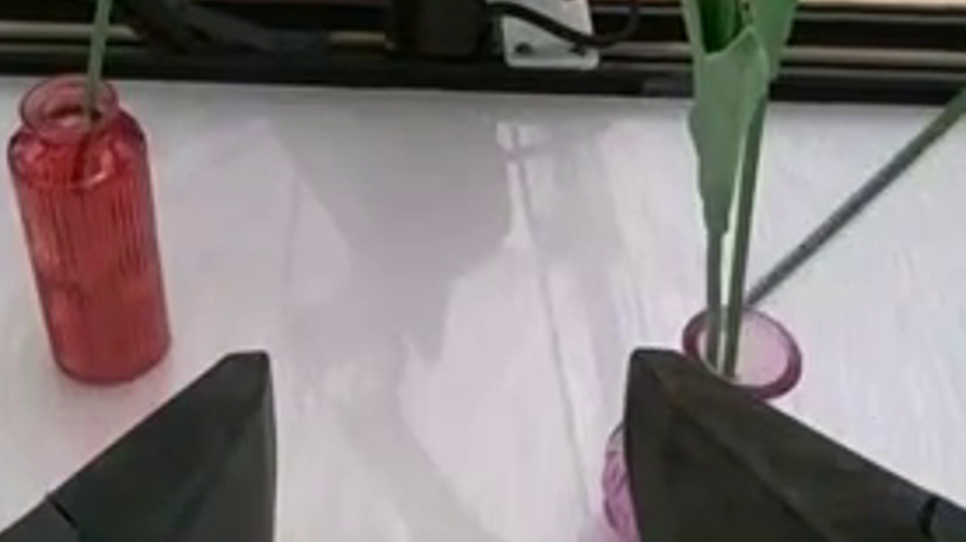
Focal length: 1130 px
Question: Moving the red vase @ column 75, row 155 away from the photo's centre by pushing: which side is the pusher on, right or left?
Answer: right

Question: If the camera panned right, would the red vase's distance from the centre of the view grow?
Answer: yes

